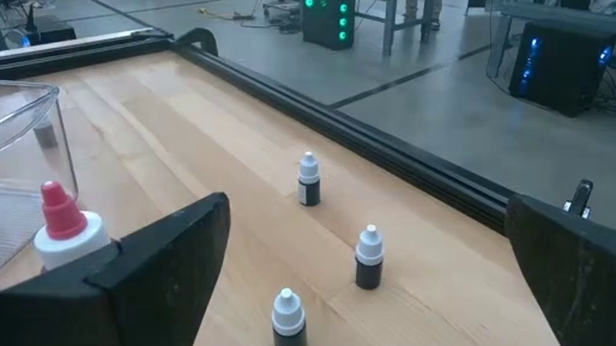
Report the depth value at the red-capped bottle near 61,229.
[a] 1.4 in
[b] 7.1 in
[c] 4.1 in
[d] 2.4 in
b
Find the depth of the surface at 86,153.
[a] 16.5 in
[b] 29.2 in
a
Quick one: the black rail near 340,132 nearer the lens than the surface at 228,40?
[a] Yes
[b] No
a
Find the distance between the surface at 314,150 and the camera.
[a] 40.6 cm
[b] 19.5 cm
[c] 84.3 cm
a
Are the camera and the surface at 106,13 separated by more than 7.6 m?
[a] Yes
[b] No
b
